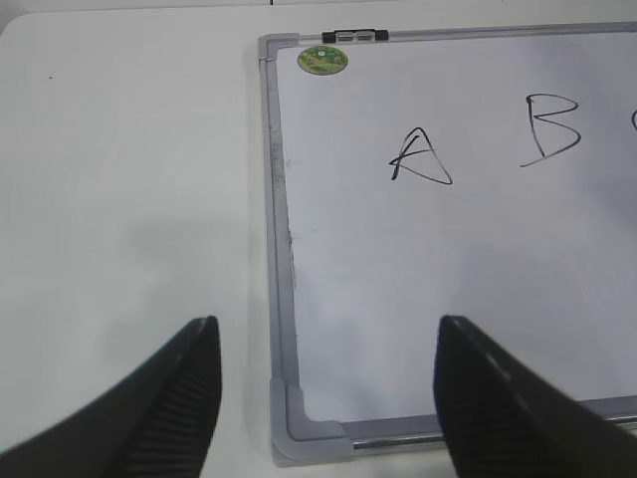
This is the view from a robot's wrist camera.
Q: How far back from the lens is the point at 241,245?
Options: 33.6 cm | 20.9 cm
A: 33.6 cm
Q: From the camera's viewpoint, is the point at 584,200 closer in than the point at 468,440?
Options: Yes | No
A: No
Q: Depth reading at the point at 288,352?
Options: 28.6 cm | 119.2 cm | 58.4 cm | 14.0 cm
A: 28.6 cm
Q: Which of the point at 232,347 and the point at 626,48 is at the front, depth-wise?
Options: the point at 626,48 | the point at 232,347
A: the point at 232,347
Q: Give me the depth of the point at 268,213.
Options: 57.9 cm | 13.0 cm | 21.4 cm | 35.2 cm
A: 35.2 cm
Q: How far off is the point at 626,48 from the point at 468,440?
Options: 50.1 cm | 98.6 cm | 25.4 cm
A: 50.1 cm
